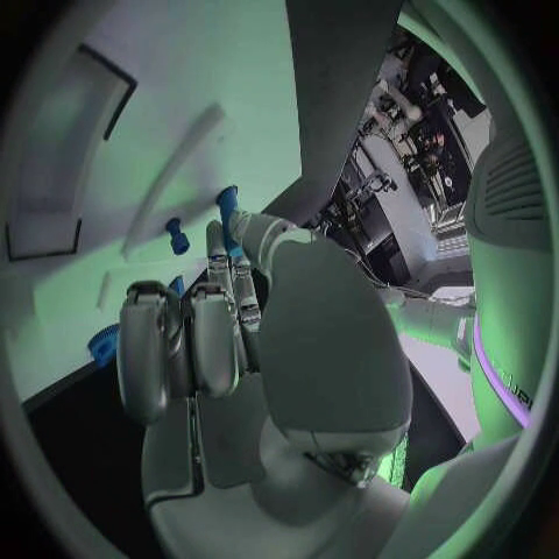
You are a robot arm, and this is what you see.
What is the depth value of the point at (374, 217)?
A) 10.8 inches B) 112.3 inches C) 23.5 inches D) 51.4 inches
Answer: D)
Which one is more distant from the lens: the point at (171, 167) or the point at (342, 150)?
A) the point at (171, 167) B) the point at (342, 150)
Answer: B)
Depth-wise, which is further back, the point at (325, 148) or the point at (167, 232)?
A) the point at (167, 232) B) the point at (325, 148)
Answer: B)
